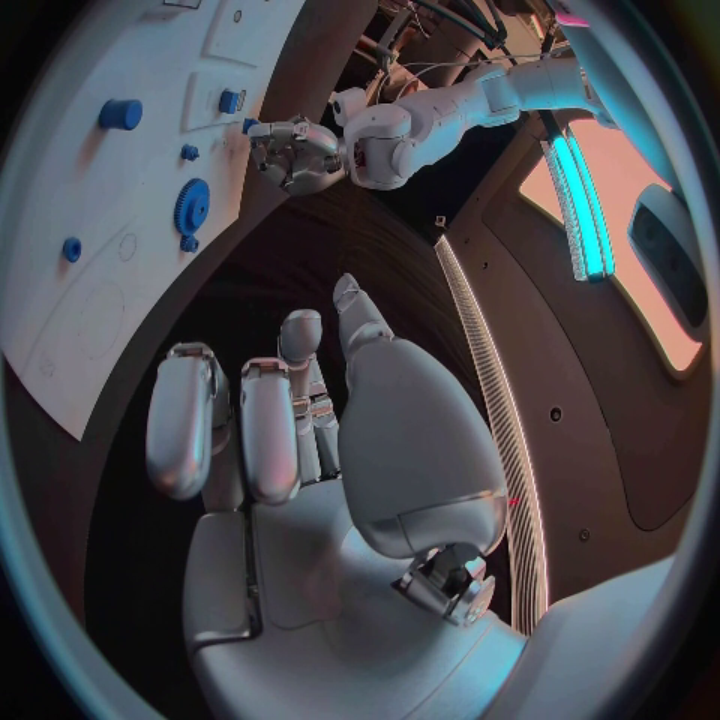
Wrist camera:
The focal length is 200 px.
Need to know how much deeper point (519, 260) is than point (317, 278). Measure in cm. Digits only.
36.2
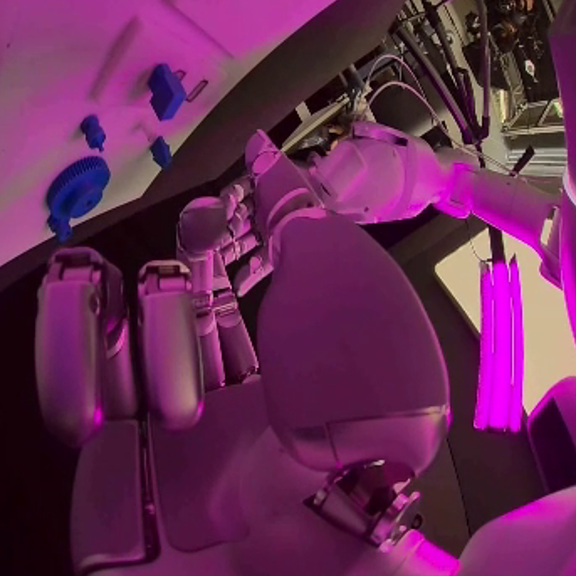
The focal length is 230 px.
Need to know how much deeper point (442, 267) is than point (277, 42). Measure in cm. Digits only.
204.4
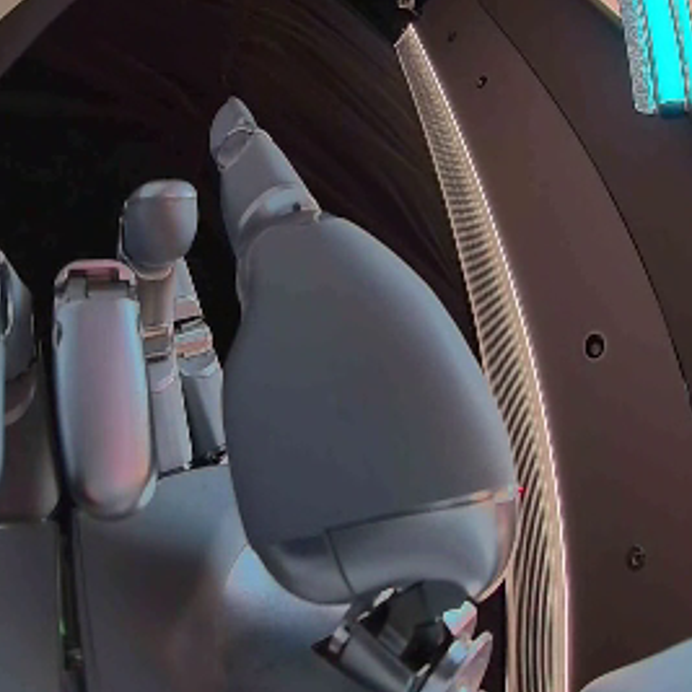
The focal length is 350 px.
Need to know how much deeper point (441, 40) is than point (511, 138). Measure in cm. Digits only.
53.7
